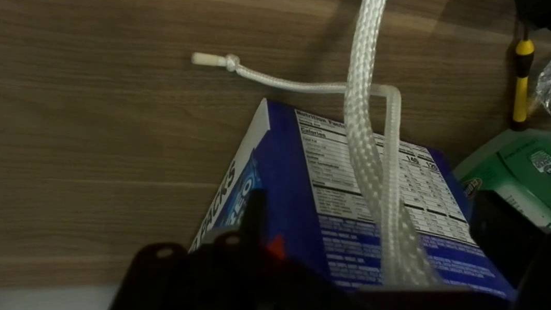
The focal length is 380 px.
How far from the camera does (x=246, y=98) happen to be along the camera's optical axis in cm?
26.9

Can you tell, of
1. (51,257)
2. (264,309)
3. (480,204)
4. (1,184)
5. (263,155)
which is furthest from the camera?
(51,257)

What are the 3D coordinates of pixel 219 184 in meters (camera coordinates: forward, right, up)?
(0.329, -0.047, -0.025)

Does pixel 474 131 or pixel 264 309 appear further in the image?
pixel 474 131

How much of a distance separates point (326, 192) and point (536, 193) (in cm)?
17.1

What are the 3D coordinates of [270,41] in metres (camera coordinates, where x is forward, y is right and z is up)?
(0.239, -0.003, 0.071)

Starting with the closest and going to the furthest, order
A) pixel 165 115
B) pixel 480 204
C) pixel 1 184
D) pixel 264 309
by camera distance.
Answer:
pixel 264 309
pixel 480 204
pixel 165 115
pixel 1 184

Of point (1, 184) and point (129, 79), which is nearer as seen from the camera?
point (129, 79)

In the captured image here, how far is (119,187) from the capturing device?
0.318 meters

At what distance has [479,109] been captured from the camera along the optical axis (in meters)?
0.299

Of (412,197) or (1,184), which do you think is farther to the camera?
(1,184)

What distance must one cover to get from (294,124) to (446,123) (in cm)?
13.8

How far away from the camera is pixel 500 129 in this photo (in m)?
0.316

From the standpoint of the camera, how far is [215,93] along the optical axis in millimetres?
264

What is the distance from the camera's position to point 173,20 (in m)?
0.224

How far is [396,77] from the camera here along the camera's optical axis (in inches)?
10.58

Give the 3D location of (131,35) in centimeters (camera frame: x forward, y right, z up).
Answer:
(22.9, -8.5, 7.1)

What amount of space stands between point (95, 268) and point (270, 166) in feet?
0.877

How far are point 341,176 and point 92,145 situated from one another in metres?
0.181

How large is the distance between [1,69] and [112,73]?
6.1 cm

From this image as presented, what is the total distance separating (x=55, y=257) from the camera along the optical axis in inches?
14.69

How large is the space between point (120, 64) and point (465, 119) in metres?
0.262

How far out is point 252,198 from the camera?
0.146 metres
